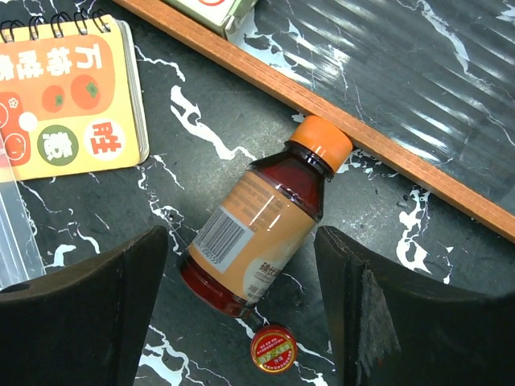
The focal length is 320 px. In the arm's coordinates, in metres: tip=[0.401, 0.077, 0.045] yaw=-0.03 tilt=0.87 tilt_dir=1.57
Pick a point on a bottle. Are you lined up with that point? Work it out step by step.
Bottle: pixel (261, 223)
Going straight down, the gripper lands at: (240, 231)
Offset right in the image ≈ 0.010 m
Offset up in the image ≈ 0.005 m
Image right, in the arm's axes = (cos(yaw), sin(yaw)) = (cos(-0.03), sin(-0.03)) = (1.000, -0.030)
Image up, in the arm's axes = (-sin(yaw), cos(yaw)) = (0.030, 1.000)
Move = offset right * image right + offset up * image up = 0.010 * (1.000, -0.030) + 0.005 * (0.030, 1.000) = (0.010, 0.005) m
New position = tip + move = (0.401, 0.077) + (0.010, 0.005) = (0.411, 0.082) m
Length of the move = sqrt(0.010^2 + 0.005^2) = 0.011 m
Lined up (within 0.02 m)? 0.011 < 0.02, so yes
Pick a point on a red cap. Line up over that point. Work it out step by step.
Red cap: pixel (274, 345)
Going straight down, the gripper lands at: (240, 231)
Offset right in the image ≈ 0.017 m
Offset up in the image ≈ -0.067 m
Image right, in the arm's axes = (cos(yaw), sin(yaw)) = (cos(-0.03), sin(-0.03)) = (1.000, -0.030)
Image up, in the arm's axes = (-sin(yaw), cos(yaw)) = (0.030, 1.000)
Move = offset right * image right + offset up * image up = 0.017 * (1.000, -0.030) + (-0.067) * (0.030, 1.000) = (0.015, -0.068) m
New position = tip + move = (0.401, 0.077) + (0.015, -0.068) = (0.416, 0.009) m
Length of the move = sqrt(0.015^2 + (-0.068)^2) = 0.070 m
Lined up to begin with (within 0.02 m)? 0.070 >= 0.02, so no
